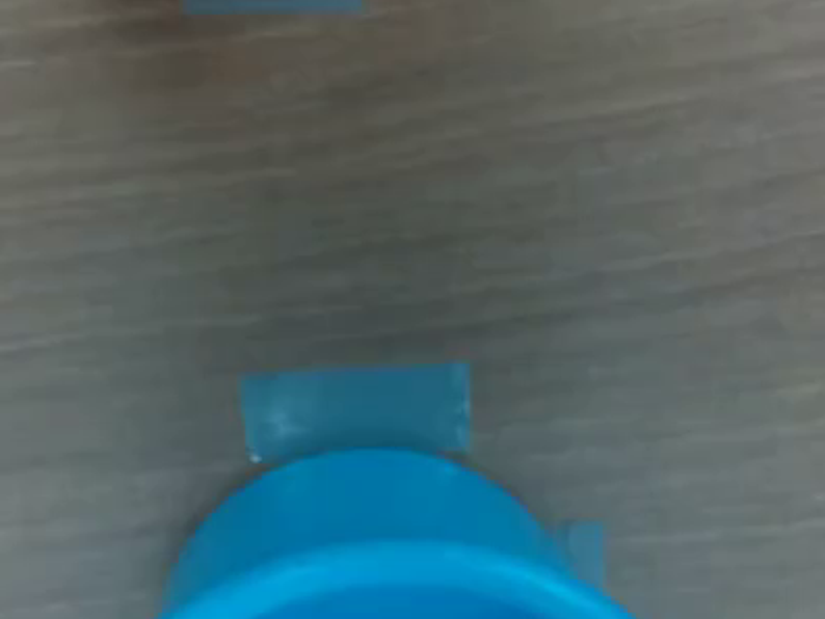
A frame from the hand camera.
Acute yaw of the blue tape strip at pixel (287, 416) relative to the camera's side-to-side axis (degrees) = 3
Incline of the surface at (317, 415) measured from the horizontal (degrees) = 2
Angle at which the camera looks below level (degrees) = 78
